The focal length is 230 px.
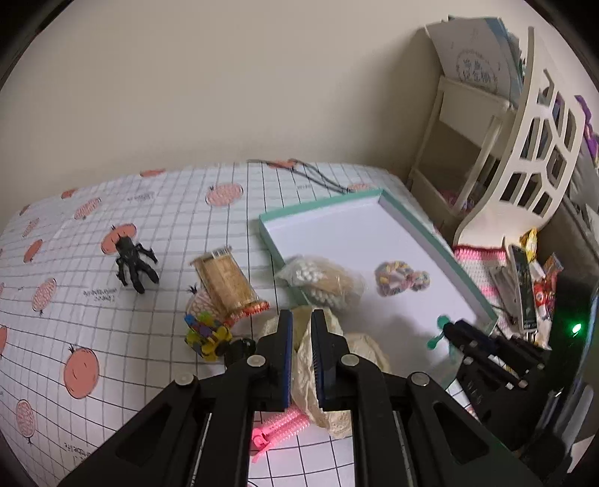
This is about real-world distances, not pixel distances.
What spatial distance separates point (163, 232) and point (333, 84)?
432 millimetres

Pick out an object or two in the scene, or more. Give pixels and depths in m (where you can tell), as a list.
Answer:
- cream knitted cloth (359,348)
- black spider toy (133,262): 0.234 m
- golden packet (224,281): 0.231 m
- multicoloured toy (206,333): 0.179 m
- pink hair clip (279,430): 0.145 m

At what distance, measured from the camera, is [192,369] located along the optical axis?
0.188 metres

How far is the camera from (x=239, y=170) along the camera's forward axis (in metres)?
0.428

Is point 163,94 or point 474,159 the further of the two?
point 474,159

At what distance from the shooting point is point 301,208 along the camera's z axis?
0.327 metres

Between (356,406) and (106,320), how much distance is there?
11.31 inches

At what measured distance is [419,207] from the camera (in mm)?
414

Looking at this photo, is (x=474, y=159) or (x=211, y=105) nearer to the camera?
(x=211, y=105)

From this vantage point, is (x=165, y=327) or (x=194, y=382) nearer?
(x=194, y=382)

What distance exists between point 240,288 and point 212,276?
0.114 feet

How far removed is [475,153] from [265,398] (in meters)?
0.792

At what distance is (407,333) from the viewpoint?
234 millimetres

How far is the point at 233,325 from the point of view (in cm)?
21.9

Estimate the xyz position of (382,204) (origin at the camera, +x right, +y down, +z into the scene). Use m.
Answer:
(0.148, -0.094, 0.380)

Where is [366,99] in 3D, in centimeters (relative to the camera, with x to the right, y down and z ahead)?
(15.1, -35.0, 40.6)

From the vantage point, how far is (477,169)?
0.315 m

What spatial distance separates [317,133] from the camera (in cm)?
46.2
